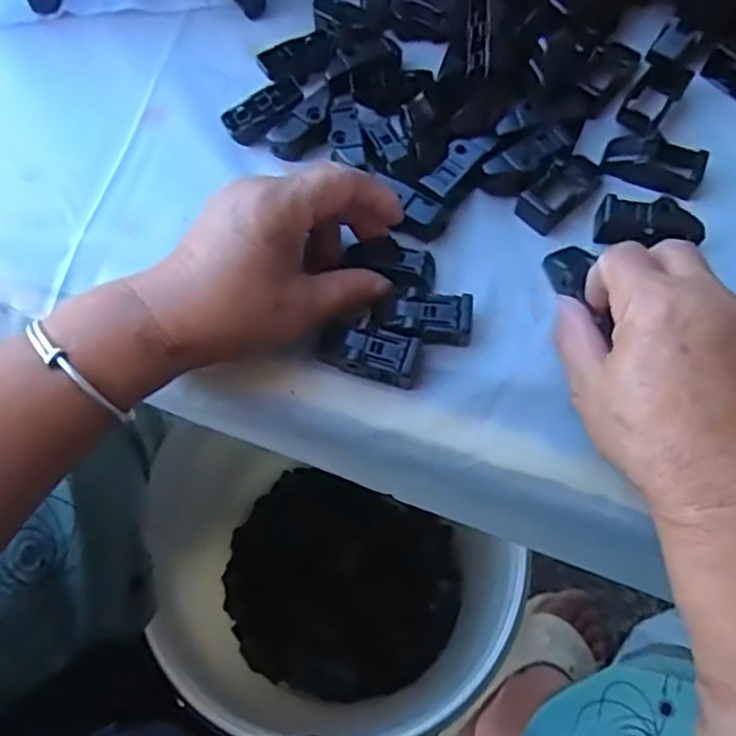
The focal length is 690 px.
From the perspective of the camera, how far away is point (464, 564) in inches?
29.67

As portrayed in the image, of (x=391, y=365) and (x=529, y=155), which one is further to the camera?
(x=529, y=155)

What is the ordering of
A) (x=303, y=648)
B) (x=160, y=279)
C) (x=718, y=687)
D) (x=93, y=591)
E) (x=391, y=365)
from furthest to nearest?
(x=303, y=648) → (x=93, y=591) → (x=391, y=365) → (x=160, y=279) → (x=718, y=687)

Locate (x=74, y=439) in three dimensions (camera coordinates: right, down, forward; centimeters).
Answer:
(-12.4, 3.0, 28.8)

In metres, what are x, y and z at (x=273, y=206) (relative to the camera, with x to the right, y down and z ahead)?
(-0.040, -0.069, 0.291)

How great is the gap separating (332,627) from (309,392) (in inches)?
17.84

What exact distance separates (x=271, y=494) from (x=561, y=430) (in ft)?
1.662

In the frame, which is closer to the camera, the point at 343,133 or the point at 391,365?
the point at 391,365

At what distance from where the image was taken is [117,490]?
0.424 meters

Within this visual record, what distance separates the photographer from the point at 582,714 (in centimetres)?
38.1

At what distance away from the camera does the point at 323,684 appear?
68.0 centimetres

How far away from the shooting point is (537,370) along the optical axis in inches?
12.93

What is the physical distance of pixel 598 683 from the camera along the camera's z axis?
38.2cm

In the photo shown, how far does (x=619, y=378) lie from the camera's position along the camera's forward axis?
0.277 m

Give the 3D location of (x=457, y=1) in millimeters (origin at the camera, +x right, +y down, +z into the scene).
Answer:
(50, -205, 384)

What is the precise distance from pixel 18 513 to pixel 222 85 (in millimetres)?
270

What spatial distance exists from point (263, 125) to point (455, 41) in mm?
119

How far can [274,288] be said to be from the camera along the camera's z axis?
29.6 cm

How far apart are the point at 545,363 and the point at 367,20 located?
231 mm

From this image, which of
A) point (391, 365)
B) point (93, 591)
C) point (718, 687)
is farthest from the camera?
point (93, 591)

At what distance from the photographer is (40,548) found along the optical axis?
373 millimetres

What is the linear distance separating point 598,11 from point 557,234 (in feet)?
0.475

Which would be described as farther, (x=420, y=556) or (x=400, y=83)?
(x=420, y=556)
